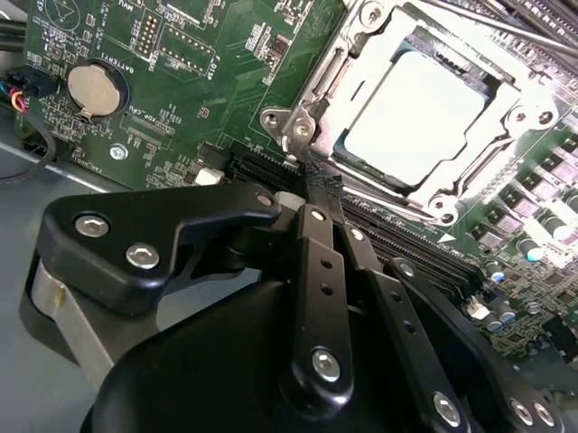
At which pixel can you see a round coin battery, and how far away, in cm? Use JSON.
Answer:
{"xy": [95, 87], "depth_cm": 13.7}

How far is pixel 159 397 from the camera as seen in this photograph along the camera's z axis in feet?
0.17

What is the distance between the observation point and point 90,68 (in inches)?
5.24

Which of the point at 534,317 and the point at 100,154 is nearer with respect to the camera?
the point at 100,154

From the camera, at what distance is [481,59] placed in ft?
0.42

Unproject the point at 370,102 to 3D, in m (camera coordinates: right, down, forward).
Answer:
(0.031, -0.042, 0.132)

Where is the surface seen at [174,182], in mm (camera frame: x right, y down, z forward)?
(-52, -15, 165)

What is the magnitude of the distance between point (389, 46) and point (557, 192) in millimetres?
101

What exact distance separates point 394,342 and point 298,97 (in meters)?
0.10

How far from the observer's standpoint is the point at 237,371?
0.06 meters

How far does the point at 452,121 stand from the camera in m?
0.14

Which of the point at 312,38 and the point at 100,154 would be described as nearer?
the point at 312,38

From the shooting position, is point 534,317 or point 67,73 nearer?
point 67,73

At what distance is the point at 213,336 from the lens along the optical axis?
0.218 feet

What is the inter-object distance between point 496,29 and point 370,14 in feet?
0.15

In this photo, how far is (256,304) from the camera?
7.9 centimetres

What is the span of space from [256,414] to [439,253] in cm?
14.4

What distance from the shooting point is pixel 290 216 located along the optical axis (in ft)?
0.40
